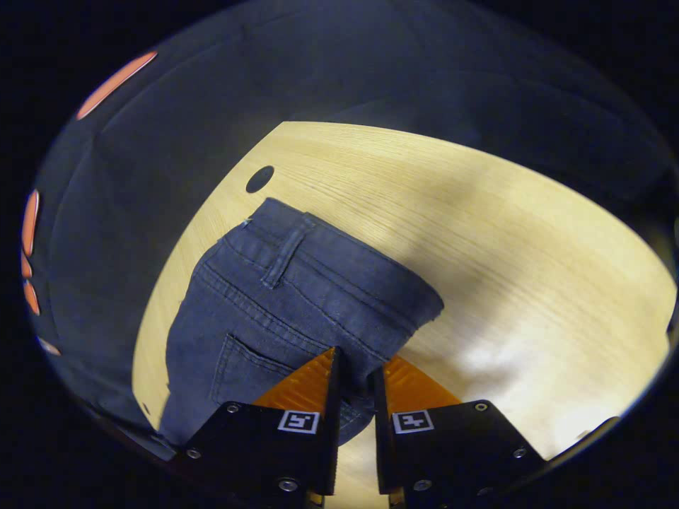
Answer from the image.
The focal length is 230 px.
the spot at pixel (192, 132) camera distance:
0.269 m
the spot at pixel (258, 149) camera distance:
0.373 m
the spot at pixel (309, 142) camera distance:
0.306 m
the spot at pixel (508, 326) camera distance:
0.107 m
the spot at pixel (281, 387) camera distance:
0.089 m
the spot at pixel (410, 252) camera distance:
0.160 m
